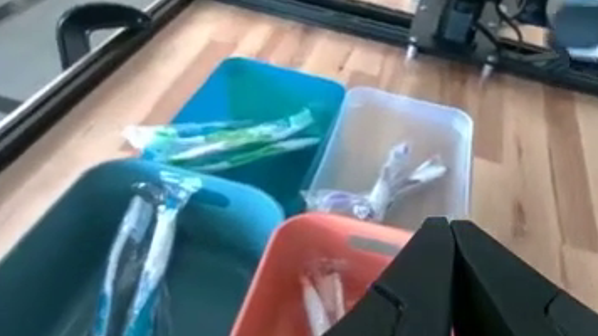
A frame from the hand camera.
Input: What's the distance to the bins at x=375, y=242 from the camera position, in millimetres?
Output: 392mm
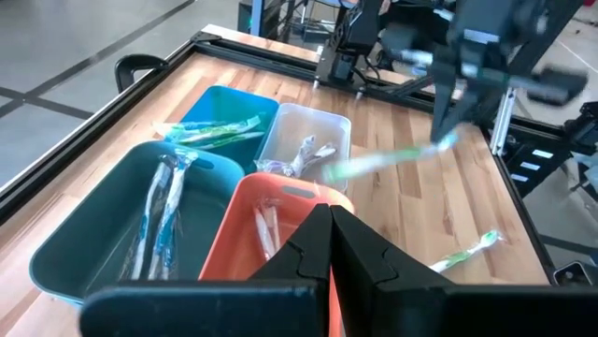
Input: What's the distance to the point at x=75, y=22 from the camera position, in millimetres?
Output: 2539mm
